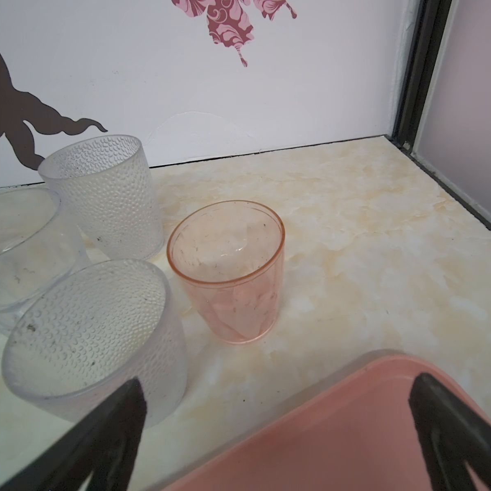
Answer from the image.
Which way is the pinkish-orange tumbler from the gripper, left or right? left
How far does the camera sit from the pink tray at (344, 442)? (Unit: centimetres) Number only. 15.7
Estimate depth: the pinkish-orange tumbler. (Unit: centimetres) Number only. 16.1
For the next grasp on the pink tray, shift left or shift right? right
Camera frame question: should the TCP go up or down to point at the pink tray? down
